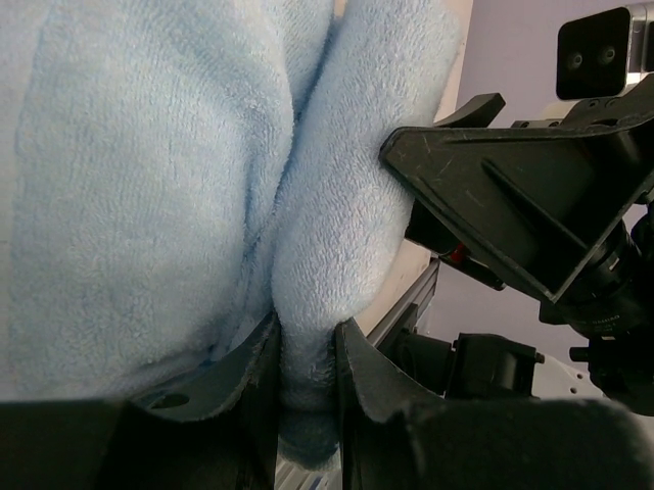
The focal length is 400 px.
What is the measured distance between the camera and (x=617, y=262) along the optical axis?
0.604ft

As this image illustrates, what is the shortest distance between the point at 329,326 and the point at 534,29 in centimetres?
68.3

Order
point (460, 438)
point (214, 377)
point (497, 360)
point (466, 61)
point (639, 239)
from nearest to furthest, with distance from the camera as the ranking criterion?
point (460, 438), point (214, 377), point (639, 239), point (497, 360), point (466, 61)

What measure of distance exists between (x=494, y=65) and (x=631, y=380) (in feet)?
1.851

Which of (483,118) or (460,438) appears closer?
(460,438)

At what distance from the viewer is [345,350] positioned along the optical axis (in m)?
0.102

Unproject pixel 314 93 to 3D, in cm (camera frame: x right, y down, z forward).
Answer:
(-0.3, -5.5, 13.8)

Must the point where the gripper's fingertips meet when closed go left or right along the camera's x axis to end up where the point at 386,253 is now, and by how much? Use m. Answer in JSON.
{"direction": "right", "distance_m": 0.029}

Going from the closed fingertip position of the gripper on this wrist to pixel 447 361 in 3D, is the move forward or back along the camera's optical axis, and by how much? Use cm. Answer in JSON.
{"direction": "forward", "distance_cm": 28.2}

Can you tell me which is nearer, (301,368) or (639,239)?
(301,368)

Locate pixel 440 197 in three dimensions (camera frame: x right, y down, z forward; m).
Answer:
(0.038, -0.017, 0.126)

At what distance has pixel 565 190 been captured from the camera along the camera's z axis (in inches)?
5.44

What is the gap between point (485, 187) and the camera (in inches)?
5.12

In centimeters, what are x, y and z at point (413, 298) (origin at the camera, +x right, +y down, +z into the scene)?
(12.6, 6.5, 55.6)

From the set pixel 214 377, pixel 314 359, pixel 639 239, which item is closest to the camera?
pixel 214 377

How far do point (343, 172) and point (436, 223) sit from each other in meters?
0.098

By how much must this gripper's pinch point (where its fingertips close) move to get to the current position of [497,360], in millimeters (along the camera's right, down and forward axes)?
(186, 86, 254)

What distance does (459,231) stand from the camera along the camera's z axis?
13.3cm

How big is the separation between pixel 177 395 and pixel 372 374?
4.0 cm

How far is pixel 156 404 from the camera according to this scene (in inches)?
2.77

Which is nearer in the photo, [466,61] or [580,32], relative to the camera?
[580,32]

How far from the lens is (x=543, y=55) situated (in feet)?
1.976

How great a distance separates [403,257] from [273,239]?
13.89 inches

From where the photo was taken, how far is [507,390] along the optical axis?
0.383m

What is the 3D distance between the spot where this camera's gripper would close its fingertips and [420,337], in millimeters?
349

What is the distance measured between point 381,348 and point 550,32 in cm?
54.8

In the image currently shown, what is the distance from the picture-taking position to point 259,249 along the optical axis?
13.9 centimetres
